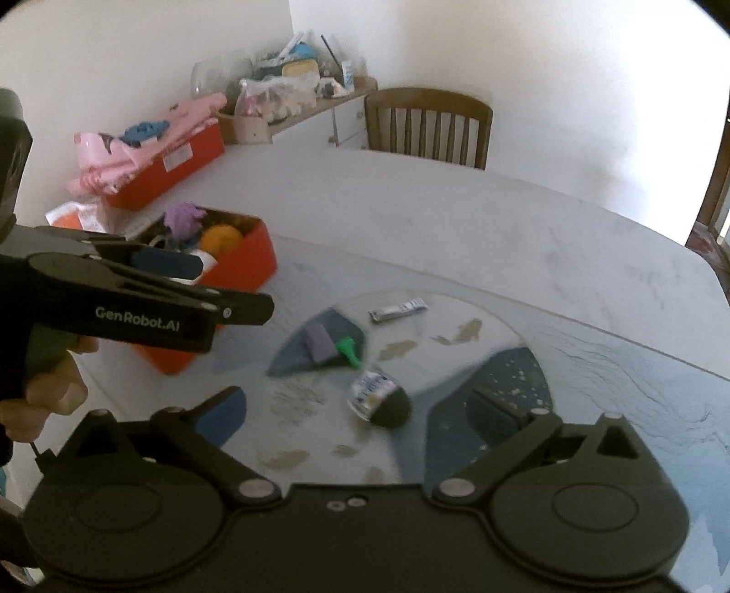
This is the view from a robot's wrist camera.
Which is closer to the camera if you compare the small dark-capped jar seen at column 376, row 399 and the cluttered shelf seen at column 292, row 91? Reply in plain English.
Should be the small dark-capped jar.
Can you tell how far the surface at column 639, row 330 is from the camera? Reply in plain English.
Estimated at 10.8 inches.
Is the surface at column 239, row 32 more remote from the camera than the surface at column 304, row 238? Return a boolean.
true
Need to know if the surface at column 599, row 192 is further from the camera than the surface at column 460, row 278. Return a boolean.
true
